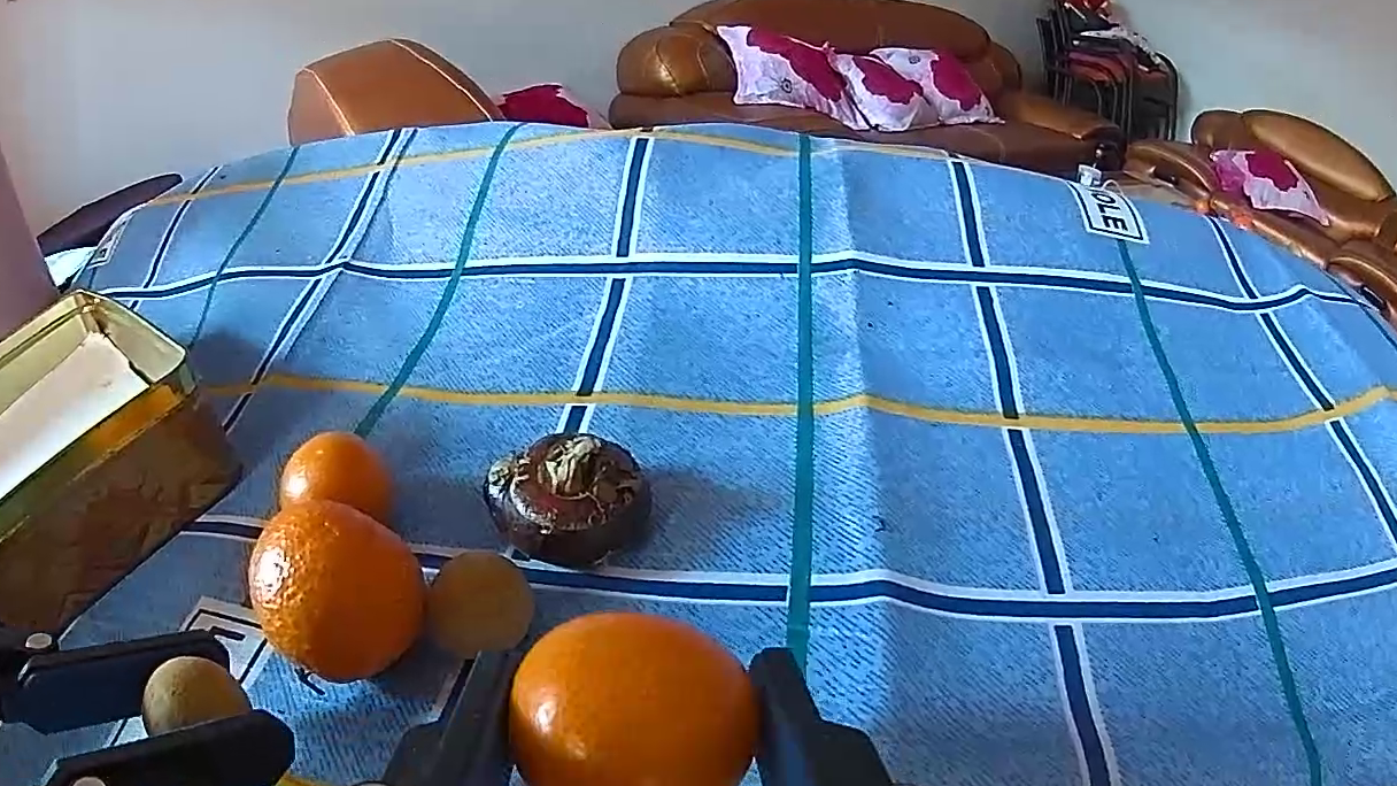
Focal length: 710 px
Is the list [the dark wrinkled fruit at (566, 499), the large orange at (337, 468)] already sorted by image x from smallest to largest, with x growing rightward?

no

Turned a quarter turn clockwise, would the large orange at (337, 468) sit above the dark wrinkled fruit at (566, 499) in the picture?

yes

